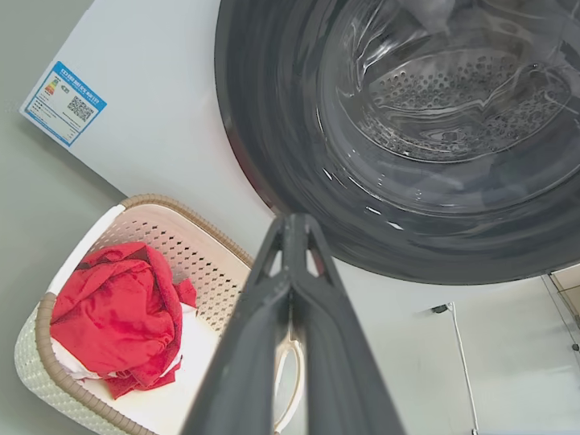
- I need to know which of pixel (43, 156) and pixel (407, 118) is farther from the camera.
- pixel (43, 156)
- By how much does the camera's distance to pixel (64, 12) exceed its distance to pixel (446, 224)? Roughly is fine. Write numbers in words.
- eighteen centimetres
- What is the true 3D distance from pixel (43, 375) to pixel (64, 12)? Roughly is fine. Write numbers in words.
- sixty-three centimetres
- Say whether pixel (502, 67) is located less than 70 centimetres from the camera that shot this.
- yes
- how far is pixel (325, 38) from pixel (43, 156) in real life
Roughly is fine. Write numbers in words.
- forty-two centimetres
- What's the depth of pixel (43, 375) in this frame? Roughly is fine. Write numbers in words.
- thirty-three centimetres
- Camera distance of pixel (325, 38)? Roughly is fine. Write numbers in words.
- thirty-seven centimetres
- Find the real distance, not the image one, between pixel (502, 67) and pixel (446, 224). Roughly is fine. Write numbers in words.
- nineteen centimetres
